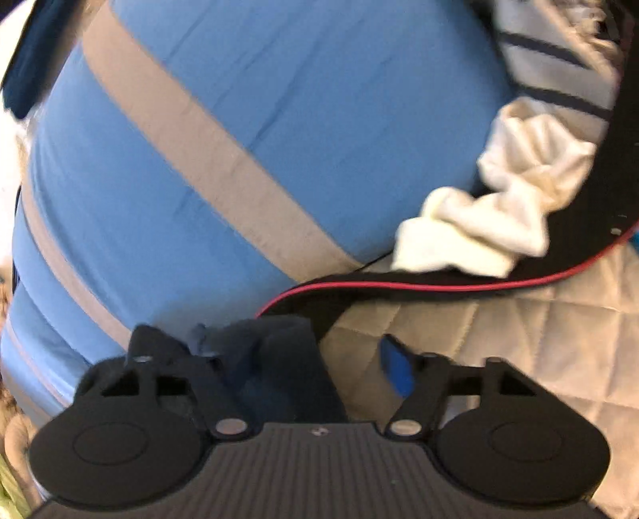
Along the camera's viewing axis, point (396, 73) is 0.130 m out.
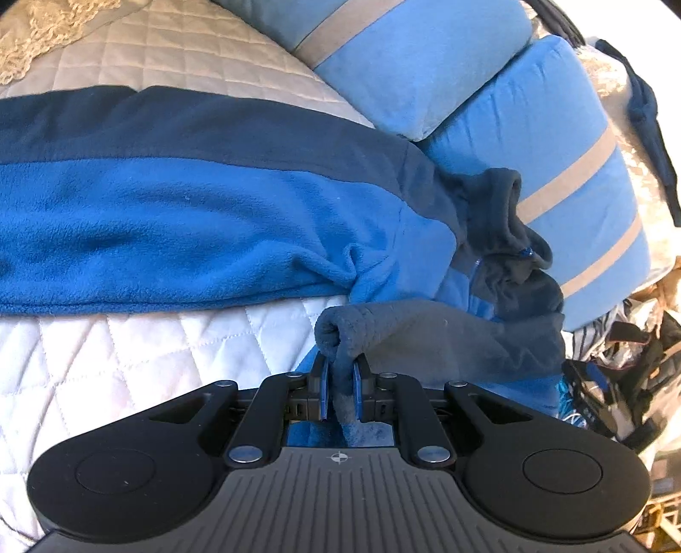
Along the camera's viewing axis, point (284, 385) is 0.092 m out.
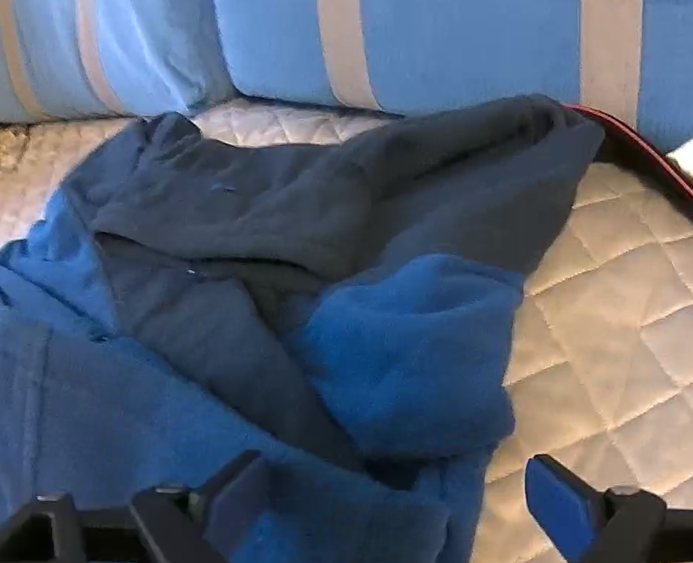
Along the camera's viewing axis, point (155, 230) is 0.380 m out.
